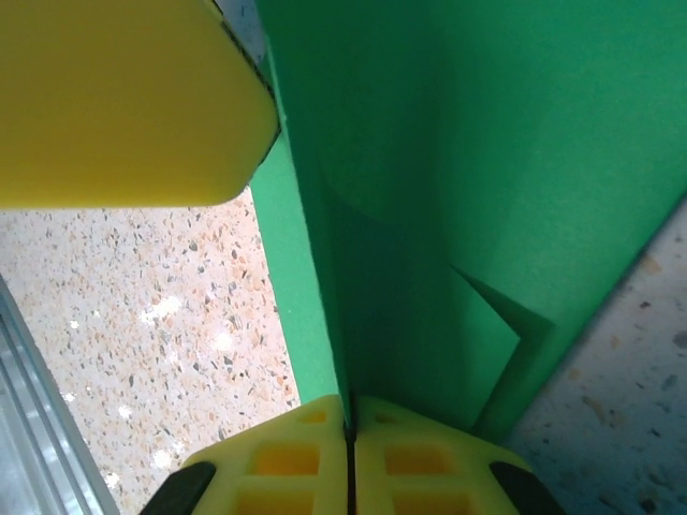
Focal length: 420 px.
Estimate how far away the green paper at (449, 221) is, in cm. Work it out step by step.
Actual size ~ 6.7 cm
Endpoints: (306, 221), (662, 221)
Apparent size = 662 - 306 = 356 px
Distance = focal length * actual size / apparent size = 420 * 6.7 / 356 = 7.9 cm
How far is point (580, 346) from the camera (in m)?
0.07
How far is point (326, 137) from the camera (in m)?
0.10
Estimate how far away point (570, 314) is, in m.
0.07
